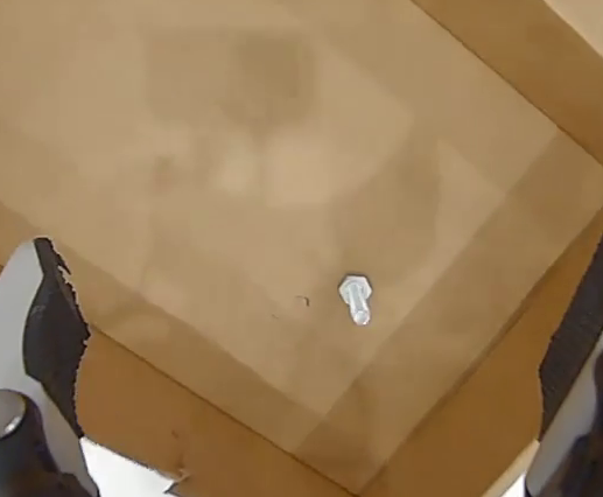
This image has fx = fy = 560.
The 3D distance between point x=266, y=237 and the small silver bolt seen at x=355, y=299 comes to 0.049 metres.
The depth of point x=179, y=424 is 0.249 metres.
Seen from the camera, the small silver bolt seen at x=355, y=299 lies at a depth of 0.256 metres.
As far as I can tell, point x=183, y=401 is 0.263 metres from the camera.
The range from the camera to point x=412, y=202 is 0.250 metres.
distance from point x=183, y=401 to point x=179, y=424 is roughly 0.015 metres
